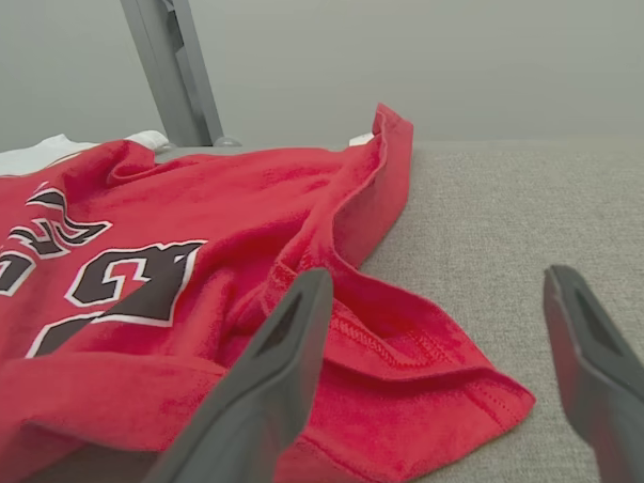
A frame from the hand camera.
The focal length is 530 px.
[request] How far does the spot at (516, 24) lie from the point of view of this shot?
[reply] Around 0.55m.
[request] What's the distance to the spot at (49, 190) from the camera position?
[reply] Looks like 0.29m.
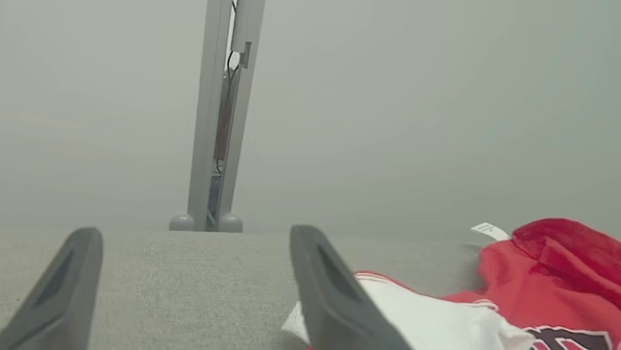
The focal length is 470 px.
[request] How far does the spot at (359, 31) lie from the point of view of this shot?
[reply] Around 0.67m.
[request] What's the distance to the spot at (34, 0) from the camera position?
[reply] Looks like 0.52m.
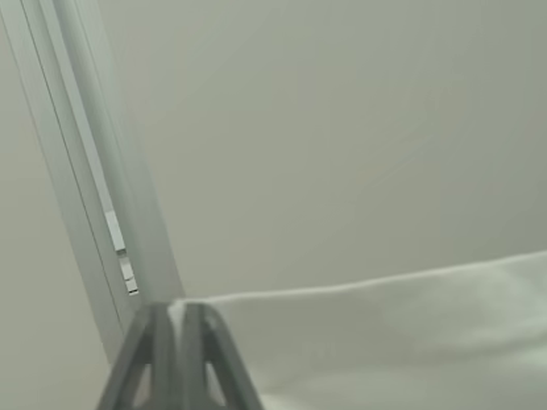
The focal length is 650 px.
[request] How far does the spot at (369, 179) lie from the point of view of this shot?
[reply] Around 0.58m.
[request] What's the distance to the spot at (249, 249) from the camera position?
[reply] Looks like 0.54m.
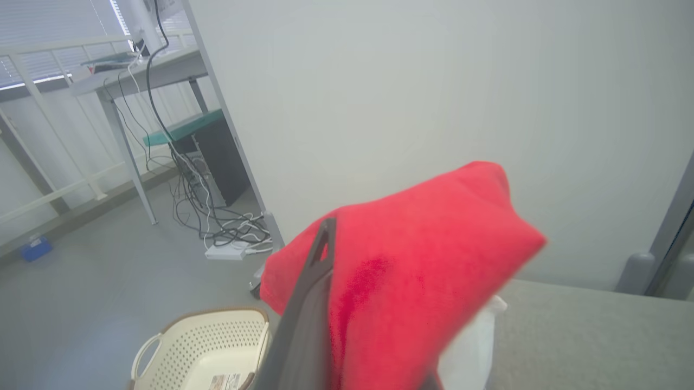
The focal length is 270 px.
[request] How far does the spot at (121, 160) lie from the point of view of this shot?
[reply] Around 2.13m.
[request] What's the distance to the spot at (147, 221) from the camera position?
[reply] Looks like 1.66m.
